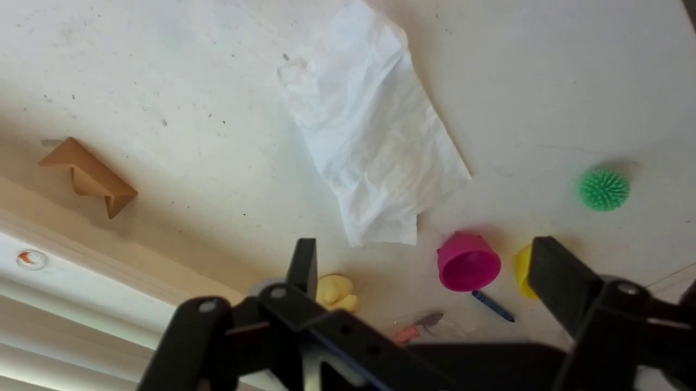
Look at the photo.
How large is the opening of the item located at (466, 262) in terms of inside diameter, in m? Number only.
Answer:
0.057
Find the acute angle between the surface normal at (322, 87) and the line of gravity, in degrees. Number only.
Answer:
33
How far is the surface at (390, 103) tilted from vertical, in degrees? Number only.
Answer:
58
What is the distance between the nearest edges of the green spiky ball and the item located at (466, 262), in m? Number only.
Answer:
0.088
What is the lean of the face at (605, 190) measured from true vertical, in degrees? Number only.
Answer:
68
